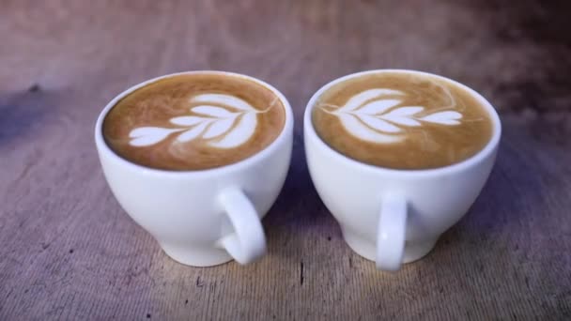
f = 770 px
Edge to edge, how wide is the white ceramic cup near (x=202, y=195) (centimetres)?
approx. 9.0 centimeters

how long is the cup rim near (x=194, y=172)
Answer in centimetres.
approx. 9.4 centimeters

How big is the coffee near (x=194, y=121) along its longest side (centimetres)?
approx. 9.2 centimeters

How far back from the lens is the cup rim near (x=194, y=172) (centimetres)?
approx. 35.0 centimeters

